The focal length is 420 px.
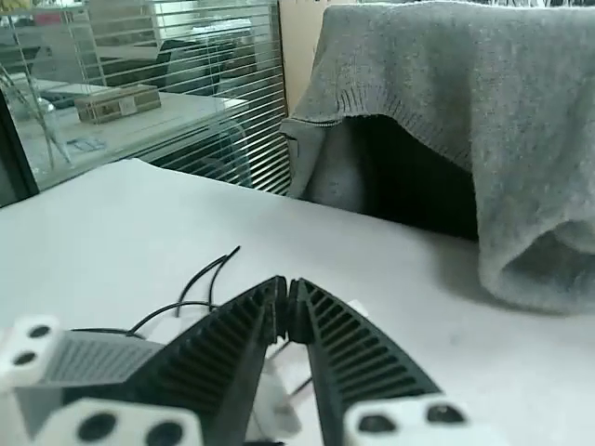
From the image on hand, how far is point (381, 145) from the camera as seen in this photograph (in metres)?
0.51

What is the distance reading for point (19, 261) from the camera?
1.647 ft

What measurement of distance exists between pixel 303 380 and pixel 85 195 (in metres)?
0.48

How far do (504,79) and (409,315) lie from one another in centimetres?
20.5

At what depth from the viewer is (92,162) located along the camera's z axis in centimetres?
78.1

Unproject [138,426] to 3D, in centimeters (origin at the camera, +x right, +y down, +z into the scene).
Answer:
(-2.4, 3.3, 6.7)

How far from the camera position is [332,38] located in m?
0.44

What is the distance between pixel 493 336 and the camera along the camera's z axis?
13.22 inches

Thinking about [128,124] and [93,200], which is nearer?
[93,200]

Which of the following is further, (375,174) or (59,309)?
(375,174)

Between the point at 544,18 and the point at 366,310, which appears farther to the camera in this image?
the point at 366,310

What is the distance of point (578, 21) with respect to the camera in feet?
0.95

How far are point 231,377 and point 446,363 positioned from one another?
0.909ft

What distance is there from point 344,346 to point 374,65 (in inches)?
14.53

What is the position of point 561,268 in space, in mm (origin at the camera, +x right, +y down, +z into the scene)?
(216, 41, 341)

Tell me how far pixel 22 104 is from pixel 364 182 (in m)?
0.55

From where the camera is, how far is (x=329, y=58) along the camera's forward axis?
441 mm

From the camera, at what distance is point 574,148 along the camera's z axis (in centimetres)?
28.7

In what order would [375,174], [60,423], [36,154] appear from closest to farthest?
[60,423], [375,174], [36,154]

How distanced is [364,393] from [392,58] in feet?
1.23

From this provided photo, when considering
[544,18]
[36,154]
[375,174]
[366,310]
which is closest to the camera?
[544,18]

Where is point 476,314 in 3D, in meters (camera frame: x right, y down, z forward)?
(0.155, 0.082, 0.358)

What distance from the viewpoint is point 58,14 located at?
0.69 m
